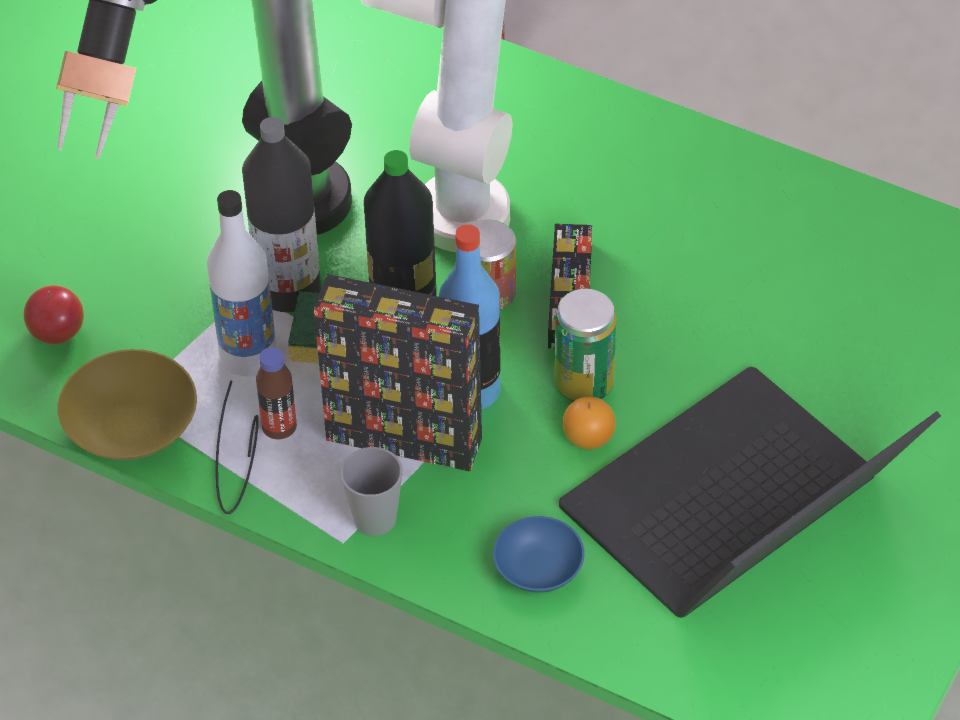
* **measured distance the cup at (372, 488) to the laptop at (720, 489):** 0.4 m
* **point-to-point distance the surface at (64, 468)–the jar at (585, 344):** 1.3 m
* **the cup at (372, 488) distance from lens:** 3.5 m
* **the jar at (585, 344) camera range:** 3.5 m
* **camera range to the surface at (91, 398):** 3.6 m
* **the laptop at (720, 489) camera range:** 3.5 m
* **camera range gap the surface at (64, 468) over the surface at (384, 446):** 1.0 m
